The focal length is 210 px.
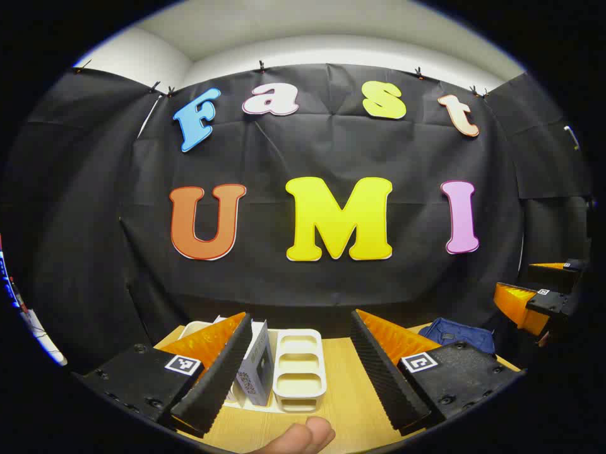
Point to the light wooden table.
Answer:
(344,391)

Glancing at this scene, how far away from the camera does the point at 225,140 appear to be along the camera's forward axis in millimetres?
664

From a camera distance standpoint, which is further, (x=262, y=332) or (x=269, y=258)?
(x=269, y=258)

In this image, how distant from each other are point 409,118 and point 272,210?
67.3cm

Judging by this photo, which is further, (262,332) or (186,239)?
(186,239)

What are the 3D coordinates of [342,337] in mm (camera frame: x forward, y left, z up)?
(623, -142, -453)

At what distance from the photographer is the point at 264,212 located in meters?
0.635

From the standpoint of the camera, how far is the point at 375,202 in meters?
0.614

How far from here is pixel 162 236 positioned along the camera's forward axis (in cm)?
62.3

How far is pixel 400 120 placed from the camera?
616 millimetres

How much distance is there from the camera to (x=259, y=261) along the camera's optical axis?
624 millimetres

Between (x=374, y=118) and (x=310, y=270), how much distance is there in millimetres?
663

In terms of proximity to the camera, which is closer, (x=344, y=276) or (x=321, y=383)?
(x=321, y=383)

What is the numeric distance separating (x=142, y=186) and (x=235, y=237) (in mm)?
502

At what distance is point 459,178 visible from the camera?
1.922ft

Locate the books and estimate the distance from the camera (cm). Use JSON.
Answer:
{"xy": [256, 369], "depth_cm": 26.3}

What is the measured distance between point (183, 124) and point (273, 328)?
1.014 m

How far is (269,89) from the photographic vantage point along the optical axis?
2.194ft

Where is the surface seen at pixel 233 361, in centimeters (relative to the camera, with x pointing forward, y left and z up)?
(8.5, 4.0, -8.6)
